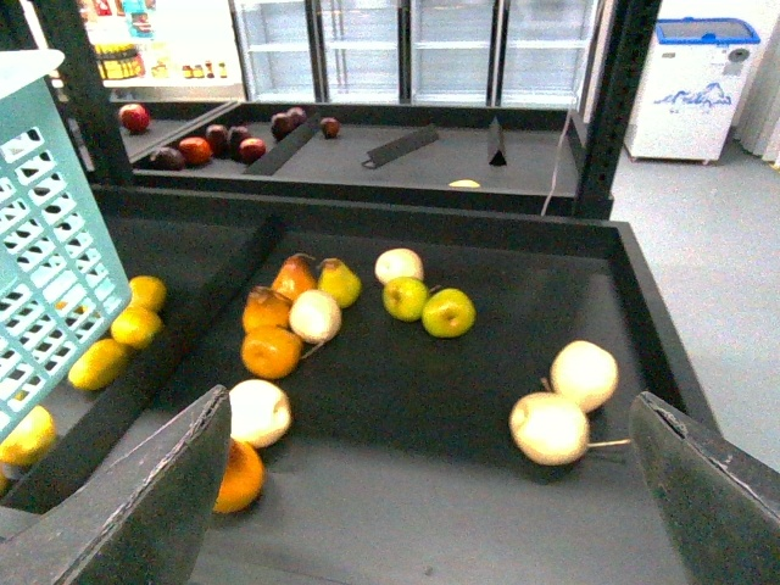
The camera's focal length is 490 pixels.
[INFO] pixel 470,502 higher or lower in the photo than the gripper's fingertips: lower
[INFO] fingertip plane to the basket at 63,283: 26cm
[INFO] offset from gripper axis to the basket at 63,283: 27cm to the left, 11cm down
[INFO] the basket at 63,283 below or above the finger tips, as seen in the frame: above
